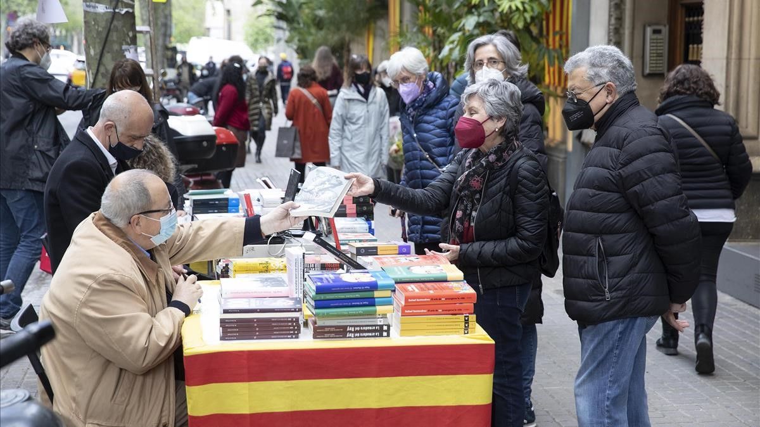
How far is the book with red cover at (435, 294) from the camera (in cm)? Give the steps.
Endpoints: (394, 295), (475, 292)
Real size ≈ 31.2 cm
Apparent size = √((475 - 394)² + (295 - 292)²) = 81 px
Focal length ≈ 930 px
Distance from the camera = focal length · real size / apparent size = 930 · 31.2 / 81 = 358.2 cm
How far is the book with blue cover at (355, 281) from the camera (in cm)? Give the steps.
Endpoints: (306, 284), (393, 280)
Real size ≈ 33.2 cm
Apparent size = √((393 - 306)² + (284 - 280)²) = 87 px
Distance from the camera = focal length · real size / apparent size = 930 · 33.2 / 87 = 354.9 cm
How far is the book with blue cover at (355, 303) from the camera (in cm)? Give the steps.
Endpoints: (307, 303), (393, 302)
Real size ≈ 32.5 cm
Apparent size = √((393 - 307)² + (303 - 302)²) = 86 px
Distance from the camera = focal length · real size / apparent size = 930 · 32.5 / 86 = 351.5 cm
